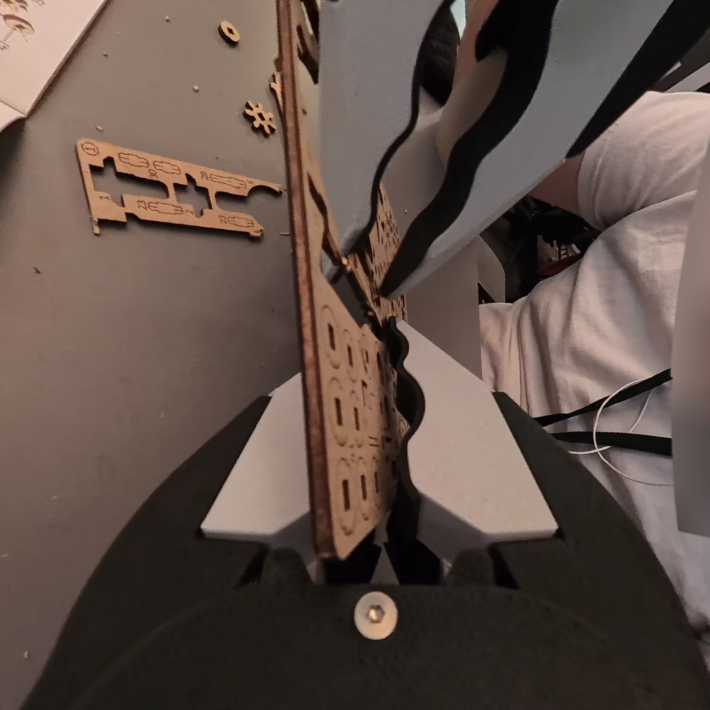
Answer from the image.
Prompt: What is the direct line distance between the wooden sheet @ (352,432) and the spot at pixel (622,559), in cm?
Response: A straight line from the wooden sheet @ (352,432) to the spot at pixel (622,559) would be 5.0 cm long.

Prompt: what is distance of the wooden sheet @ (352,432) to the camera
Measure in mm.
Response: From where the picture was taken, the wooden sheet @ (352,432) is about 72 mm away.

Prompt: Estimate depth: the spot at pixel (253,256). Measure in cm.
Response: The spot at pixel (253,256) sits 17.9 cm from the camera.

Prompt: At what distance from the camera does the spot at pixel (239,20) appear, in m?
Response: In this image, the depth of the spot at pixel (239,20) is roughly 0.205 m.

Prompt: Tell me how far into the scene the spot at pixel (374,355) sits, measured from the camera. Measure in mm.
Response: The estimated depth of the spot at pixel (374,355) from the camera is 107 mm.

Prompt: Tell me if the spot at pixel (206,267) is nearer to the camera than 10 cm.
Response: No

